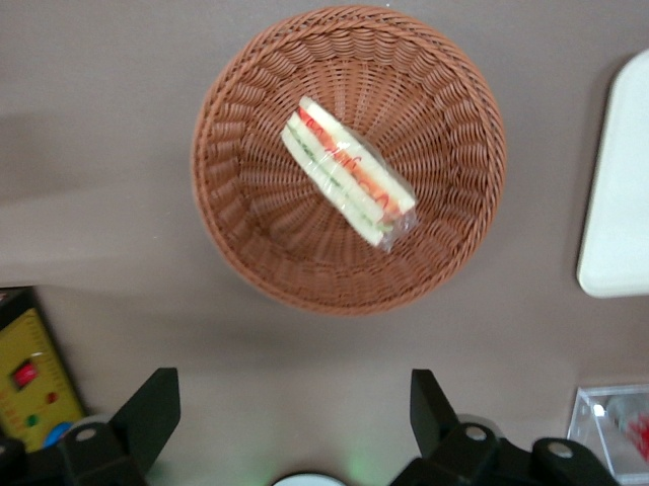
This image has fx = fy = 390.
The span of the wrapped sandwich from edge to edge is 2.1 in.
